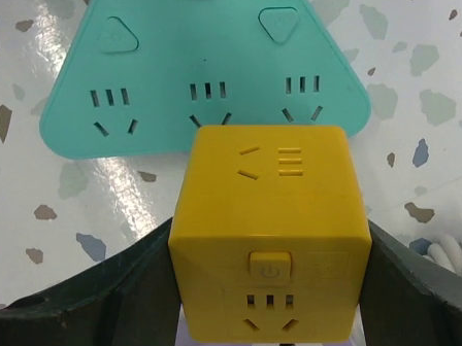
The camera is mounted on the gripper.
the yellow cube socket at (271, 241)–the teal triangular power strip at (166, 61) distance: 9.5 cm
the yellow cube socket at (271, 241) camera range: 11.3 cm
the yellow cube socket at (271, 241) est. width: 5.5 cm
